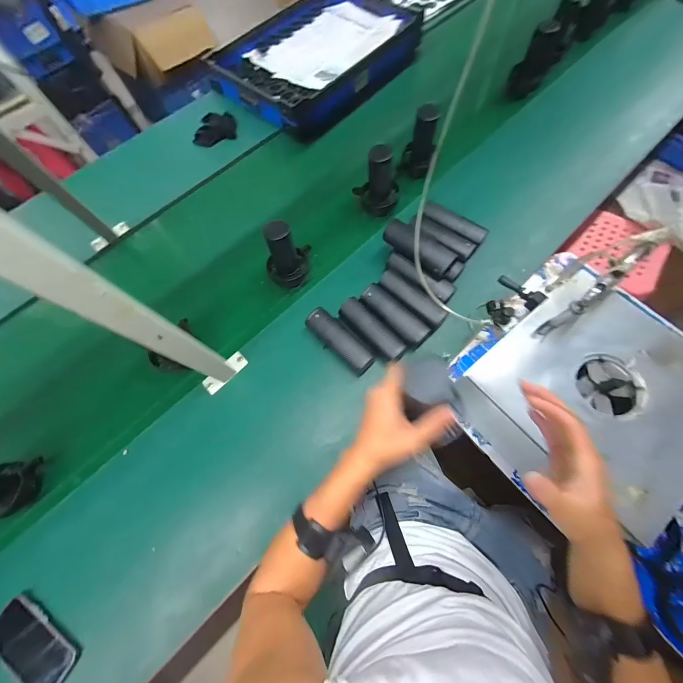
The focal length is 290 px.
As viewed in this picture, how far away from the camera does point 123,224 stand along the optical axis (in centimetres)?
82.3

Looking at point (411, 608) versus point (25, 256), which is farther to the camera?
point (411, 608)

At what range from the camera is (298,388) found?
72.2cm

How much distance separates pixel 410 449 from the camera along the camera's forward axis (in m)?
0.328

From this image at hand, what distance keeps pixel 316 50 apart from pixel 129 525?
58.83 inches

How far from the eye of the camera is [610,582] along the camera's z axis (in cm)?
28.3

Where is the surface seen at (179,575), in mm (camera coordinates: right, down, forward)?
(-291, 420, 524)

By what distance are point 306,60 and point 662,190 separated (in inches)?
58.24

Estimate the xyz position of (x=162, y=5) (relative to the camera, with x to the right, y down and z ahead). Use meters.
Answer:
(-0.974, -1.824, 1.588)

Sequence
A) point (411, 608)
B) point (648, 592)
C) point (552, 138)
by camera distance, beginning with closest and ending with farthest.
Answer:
point (411, 608) < point (648, 592) < point (552, 138)

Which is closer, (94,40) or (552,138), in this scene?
(552,138)

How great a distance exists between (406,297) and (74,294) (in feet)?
1.750

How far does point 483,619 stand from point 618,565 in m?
0.151

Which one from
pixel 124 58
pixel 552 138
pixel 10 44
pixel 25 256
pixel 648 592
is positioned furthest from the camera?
pixel 124 58

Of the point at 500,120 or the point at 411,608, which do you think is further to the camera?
the point at 500,120

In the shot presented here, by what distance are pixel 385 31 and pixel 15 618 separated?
1.800m

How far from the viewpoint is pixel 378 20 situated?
1.044 meters

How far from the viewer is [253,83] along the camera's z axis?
3.287 ft

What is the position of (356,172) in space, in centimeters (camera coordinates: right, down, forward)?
(4.5, -51.5, 88.8)

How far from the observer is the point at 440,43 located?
1.032m

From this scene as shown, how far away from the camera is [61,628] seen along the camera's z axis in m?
0.502

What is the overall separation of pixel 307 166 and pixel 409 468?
0.902m

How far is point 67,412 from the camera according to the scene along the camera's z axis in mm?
675
